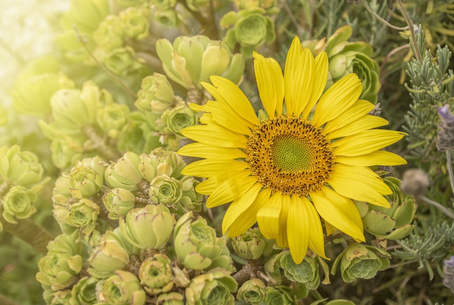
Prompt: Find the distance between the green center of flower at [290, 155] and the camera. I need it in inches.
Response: around 18.3 inches

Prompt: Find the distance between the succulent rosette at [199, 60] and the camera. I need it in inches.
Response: around 18.0 inches

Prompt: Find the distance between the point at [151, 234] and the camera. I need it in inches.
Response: around 15.2 inches

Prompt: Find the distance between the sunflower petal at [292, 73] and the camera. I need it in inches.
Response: around 17.4 inches

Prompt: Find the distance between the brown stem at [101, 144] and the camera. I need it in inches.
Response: around 20.1 inches

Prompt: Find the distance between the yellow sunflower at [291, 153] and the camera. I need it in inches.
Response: around 18.3 inches

